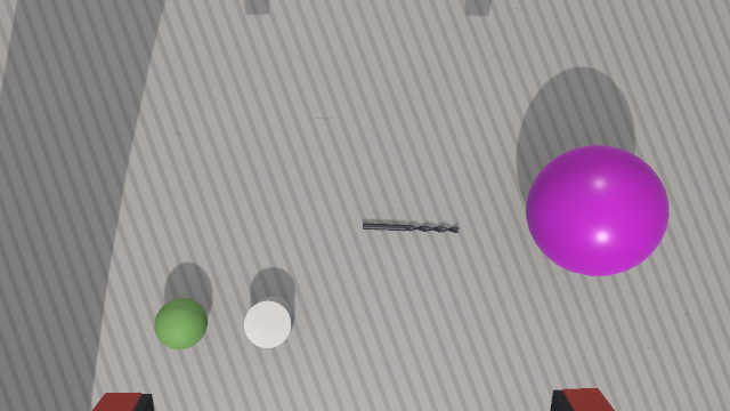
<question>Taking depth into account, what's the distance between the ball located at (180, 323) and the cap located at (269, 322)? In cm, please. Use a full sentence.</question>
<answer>Between the ball located at (180, 323) and the cap located at (269, 322), the distance is 4.5 cm.</answer>
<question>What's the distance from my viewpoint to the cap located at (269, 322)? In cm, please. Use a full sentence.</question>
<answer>The estimated depth of the cap located at (269, 322) from the camera is 27.9 cm.</answer>
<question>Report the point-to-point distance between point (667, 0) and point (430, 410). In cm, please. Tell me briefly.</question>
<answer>Straight-line distance, point (667, 0) to point (430, 410): 27.5 cm.</answer>
